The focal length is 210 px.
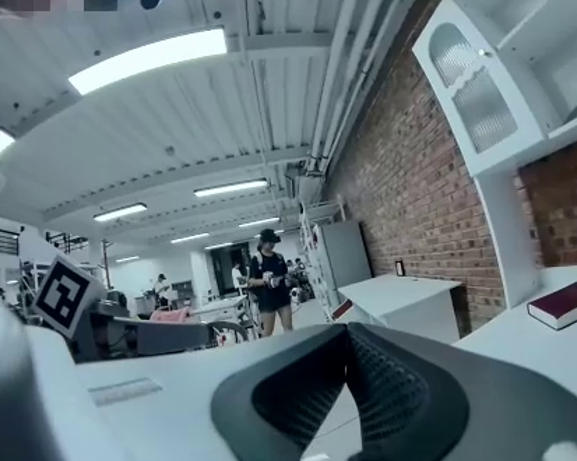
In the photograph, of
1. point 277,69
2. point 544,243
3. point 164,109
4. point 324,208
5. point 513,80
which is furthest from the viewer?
point 324,208

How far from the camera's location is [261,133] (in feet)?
8.509

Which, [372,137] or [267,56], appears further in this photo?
[372,137]

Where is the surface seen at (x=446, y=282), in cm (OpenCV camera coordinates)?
(96.8, 35.6, 107.3)

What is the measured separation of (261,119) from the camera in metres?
2.356

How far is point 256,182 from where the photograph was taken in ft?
10.803

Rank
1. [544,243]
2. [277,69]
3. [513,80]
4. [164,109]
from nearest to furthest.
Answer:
[513,80] < [544,243] < [277,69] < [164,109]

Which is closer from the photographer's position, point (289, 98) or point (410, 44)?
point (410, 44)

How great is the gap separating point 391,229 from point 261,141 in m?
2.030

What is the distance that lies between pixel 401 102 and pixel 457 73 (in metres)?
0.858

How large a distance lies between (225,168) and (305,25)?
2205 millimetres

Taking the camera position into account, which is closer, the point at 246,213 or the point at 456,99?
the point at 456,99

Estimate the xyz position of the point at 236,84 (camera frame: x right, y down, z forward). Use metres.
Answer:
(-0.556, -1.346, 1.796)

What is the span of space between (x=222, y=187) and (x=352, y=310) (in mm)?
2545

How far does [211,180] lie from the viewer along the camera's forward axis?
3508 millimetres

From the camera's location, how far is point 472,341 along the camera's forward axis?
16.73 inches

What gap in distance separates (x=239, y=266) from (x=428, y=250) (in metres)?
3.985

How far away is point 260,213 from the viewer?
14.467ft

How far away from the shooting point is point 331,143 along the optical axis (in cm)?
240.7

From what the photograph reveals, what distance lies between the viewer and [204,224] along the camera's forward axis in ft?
14.633

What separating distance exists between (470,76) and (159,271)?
574.0cm

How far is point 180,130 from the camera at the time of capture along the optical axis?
2.322 metres

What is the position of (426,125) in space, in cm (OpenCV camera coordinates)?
(81.1, -65.3, 100.6)
